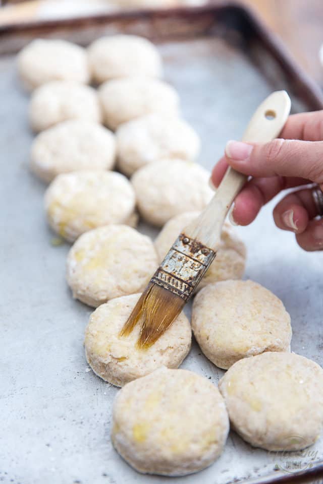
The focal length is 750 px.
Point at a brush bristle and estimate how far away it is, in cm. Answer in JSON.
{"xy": [153, 314], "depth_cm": 40.3}
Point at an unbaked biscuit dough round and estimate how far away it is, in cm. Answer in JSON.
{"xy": [169, 422], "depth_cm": 36.4}
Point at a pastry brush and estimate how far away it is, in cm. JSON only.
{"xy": [199, 238], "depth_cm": 41.7}
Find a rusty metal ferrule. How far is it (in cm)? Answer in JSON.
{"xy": [183, 266], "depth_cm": 40.7}
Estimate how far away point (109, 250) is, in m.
0.452
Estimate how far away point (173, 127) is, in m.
0.541
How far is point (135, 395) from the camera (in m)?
0.377
